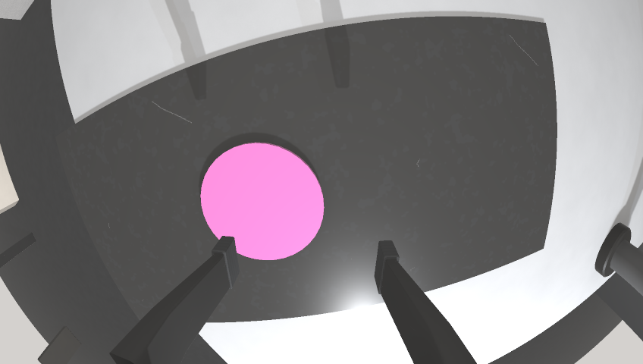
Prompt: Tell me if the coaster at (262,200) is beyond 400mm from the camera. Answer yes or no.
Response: no

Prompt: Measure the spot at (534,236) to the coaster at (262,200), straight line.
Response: About 273mm apart.

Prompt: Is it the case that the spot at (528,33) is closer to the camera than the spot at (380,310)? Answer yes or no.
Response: yes

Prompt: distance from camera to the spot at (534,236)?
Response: Looks like 213mm.

